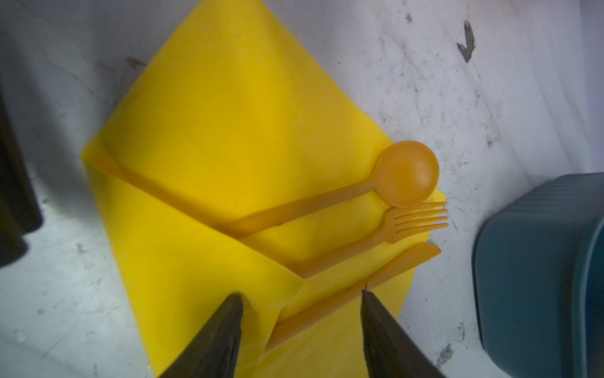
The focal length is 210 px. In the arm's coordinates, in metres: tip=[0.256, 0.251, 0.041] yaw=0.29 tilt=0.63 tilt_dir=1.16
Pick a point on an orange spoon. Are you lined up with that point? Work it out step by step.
Orange spoon: pixel (406, 173)
Spot straight below the gripper: (290, 299)
Offset right in the picture ≈ 0.081 m
Offset up in the picture ≈ 0.056 m
Picture right, in the arm's axes = (cos(yaw), sin(yaw)) = (cos(0.29), sin(0.29)) = (0.958, 0.286)
Picture up, in the arm's axes = (-sin(yaw), cos(yaw)) = (-0.286, 0.958)
Move = offset right · picture right + offset up · picture up = 0.081 · (0.958, 0.286) + 0.056 · (-0.286, 0.958) = (0.062, 0.077) m
Target = tip + move = (0.256, 0.251) + (0.062, 0.077) = (0.318, 0.328) m
Length of the move = √(0.062² + 0.077²) = 0.099 m
Lined up (within 0.02 m)? 0.099 ≥ 0.02, so no
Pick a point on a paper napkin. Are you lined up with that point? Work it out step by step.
Paper napkin: pixel (229, 131)
Spot straight below the gripper: (290, 299)
Offset right in the picture ≈ -0.025 m
Offset up in the picture ≈ 0.074 m
Picture right, in the arm's axes = (cos(yaw), sin(yaw)) = (cos(0.29), sin(0.29)) = (0.958, 0.286)
Picture up, in the arm's axes = (-sin(yaw), cos(yaw)) = (-0.286, 0.958)
Move = offset right · picture right + offset up · picture up = -0.025 · (0.958, 0.286) + 0.074 · (-0.286, 0.958) = (-0.045, 0.064) m
Target = tip + move = (0.256, 0.251) + (-0.045, 0.064) = (0.211, 0.315) m
Length of the move = √((-0.045)² + 0.064²) = 0.078 m
Lined up (within 0.02 m)? 0.078 ≥ 0.02, so no
